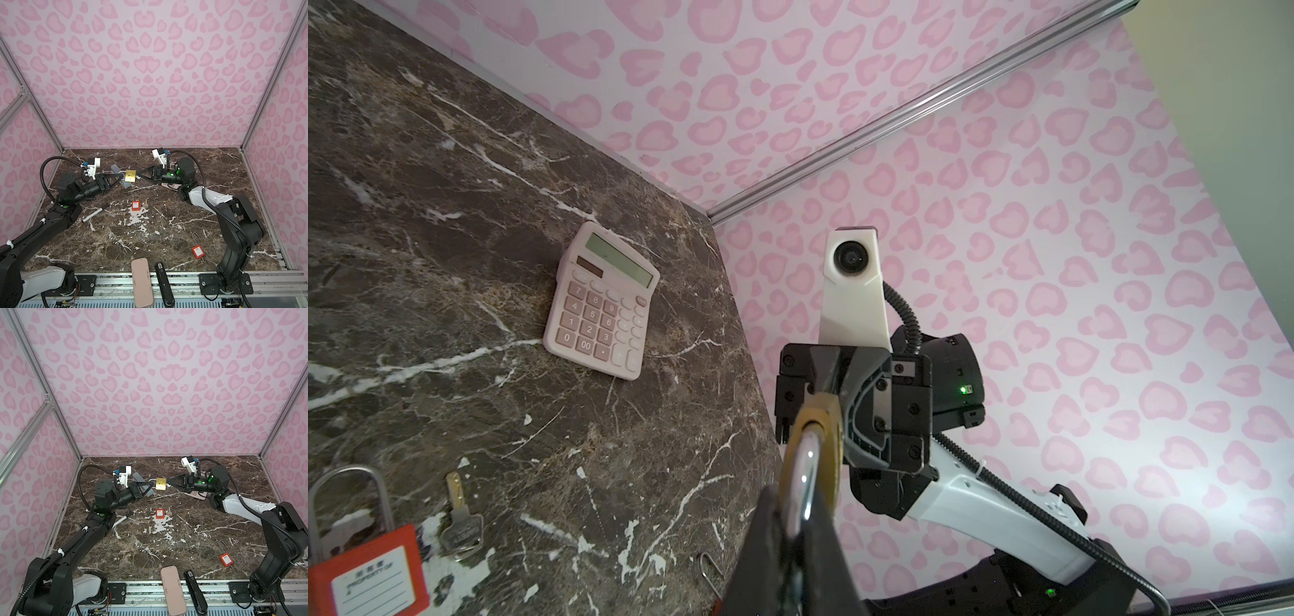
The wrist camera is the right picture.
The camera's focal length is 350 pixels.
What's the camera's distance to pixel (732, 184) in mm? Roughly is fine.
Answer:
Somewhere near 811 mm.
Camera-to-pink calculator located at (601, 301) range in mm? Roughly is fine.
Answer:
The camera is 391 mm from the pink calculator located at (601, 301).
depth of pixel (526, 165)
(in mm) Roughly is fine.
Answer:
Approximately 391 mm.
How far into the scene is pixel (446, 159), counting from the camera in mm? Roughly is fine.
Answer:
310 mm from the camera.
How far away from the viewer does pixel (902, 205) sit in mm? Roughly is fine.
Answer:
It's roughly 782 mm from the lens.
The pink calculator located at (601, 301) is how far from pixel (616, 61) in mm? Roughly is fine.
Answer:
Approximately 302 mm.
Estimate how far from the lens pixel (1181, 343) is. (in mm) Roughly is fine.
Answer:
Roughly 638 mm.
